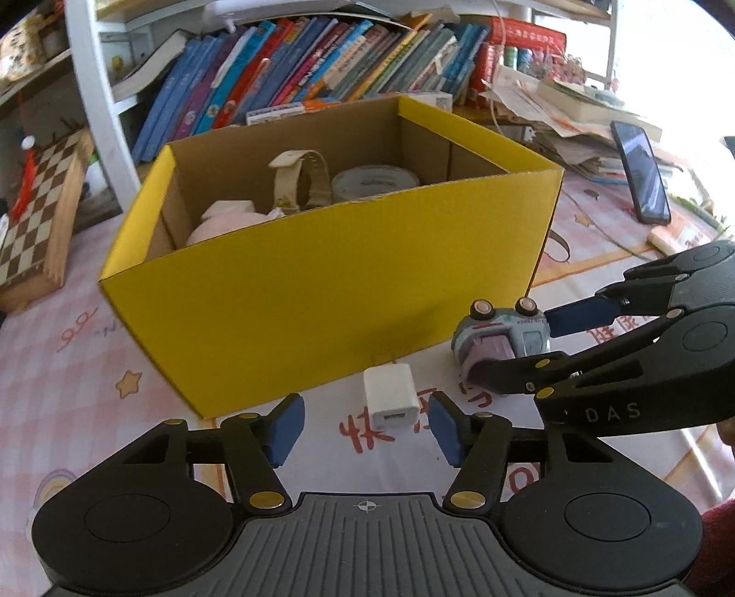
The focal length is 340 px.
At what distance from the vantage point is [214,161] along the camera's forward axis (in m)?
0.27

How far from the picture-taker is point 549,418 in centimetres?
10.7

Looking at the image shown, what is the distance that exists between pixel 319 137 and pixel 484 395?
10.54 inches

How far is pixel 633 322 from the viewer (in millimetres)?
232

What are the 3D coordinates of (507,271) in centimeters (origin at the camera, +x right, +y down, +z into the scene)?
(8.6, -2.8, 19.9)

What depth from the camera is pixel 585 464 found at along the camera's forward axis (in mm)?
63

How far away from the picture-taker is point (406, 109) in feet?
0.95

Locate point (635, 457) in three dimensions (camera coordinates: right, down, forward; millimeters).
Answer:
(171, 90, 156)

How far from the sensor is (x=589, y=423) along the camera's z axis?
0.09 m

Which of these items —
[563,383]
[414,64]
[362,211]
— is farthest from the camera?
[414,64]

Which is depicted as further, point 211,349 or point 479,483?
point 211,349

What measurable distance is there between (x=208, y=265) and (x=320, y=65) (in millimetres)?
492

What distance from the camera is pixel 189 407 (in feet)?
0.59

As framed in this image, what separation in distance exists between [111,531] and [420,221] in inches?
6.01

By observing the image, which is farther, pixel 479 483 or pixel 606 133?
pixel 606 133

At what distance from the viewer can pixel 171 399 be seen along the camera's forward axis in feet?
0.67

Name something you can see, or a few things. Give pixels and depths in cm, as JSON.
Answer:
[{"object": "small white cube charger", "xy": [392, 396], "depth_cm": 17.6}, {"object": "yellow cardboard box", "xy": [331, 276], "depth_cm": 15.1}]

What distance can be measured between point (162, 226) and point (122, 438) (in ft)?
0.49
